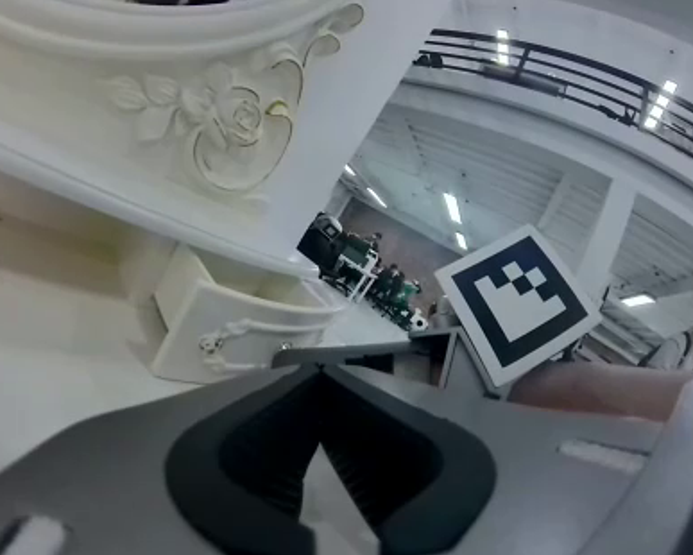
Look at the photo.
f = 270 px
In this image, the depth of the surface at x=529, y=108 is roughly 192.8 cm.
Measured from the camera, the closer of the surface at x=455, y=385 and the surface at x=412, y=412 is the surface at x=412, y=412.
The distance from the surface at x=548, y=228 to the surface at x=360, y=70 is 407.7 cm.
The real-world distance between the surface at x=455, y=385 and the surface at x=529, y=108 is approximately 287.3 cm.
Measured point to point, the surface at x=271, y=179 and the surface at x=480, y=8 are 509.5 cm apart.
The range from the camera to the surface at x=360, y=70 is 37.3 cm.
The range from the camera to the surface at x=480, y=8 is 274.3 cm.
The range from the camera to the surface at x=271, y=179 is 36.0 cm.
